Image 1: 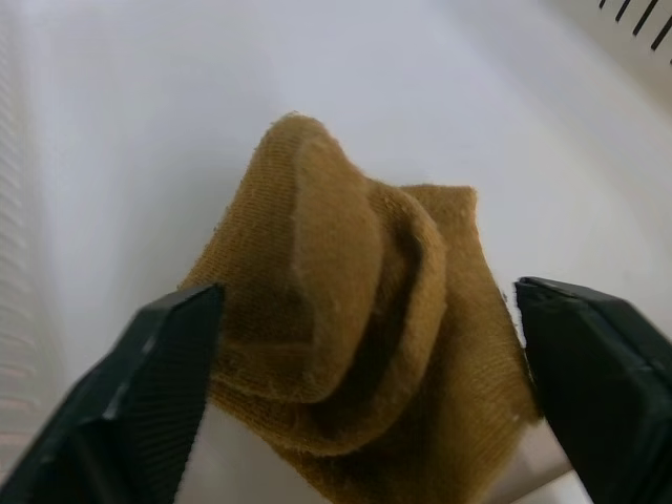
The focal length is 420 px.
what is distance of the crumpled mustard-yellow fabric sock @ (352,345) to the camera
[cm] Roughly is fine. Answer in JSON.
{"answer_cm": 8}
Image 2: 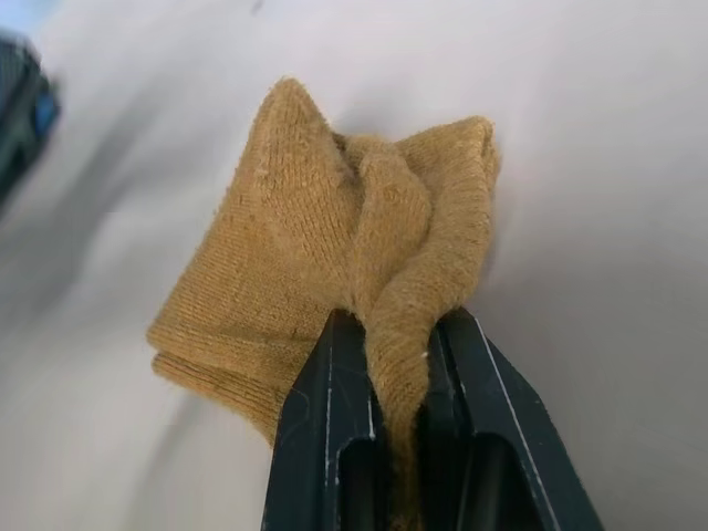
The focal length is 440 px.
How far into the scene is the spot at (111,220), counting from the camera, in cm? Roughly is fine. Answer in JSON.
{"answer_cm": 21}
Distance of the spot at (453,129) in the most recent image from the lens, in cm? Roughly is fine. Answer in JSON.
{"answer_cm": 11}
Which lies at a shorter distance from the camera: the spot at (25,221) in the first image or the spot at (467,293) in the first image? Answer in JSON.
{"answer": "spot at (467,293) in the first image"}
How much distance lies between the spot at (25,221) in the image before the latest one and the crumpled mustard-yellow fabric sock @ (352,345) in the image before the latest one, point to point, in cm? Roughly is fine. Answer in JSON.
{"answer_cm": 13}
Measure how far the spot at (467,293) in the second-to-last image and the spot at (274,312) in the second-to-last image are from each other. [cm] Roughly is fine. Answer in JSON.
{"answer_cm": 4}
